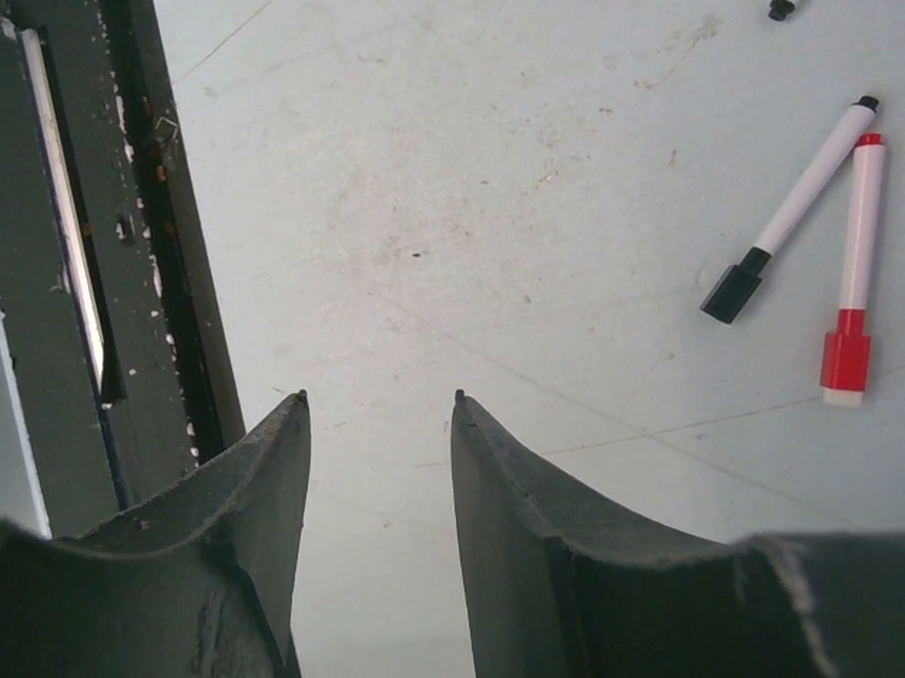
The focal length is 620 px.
- Along the approach direction, how far must the gripper still advance to reach the black-capped white marker at (738, 282)?
(a) 48 millimetres
(b) 209 millimetres
(c) 100 millimetres
(d) 437 millimetres
- c
- Along the approach direction, how far must the gripper still advance to reach the red-capped marker at (848, 343)?
(a) 40 millimetres
(b) 73 millimetres
- b
- Do I correct left or right to get aligned with the black-capped white marker at (738, 282)?
(a) left
(b) right
- b
- Would you say the red-capped marker at (848, 343) is left or right of the gripper?
(a) left
(b) right
- b
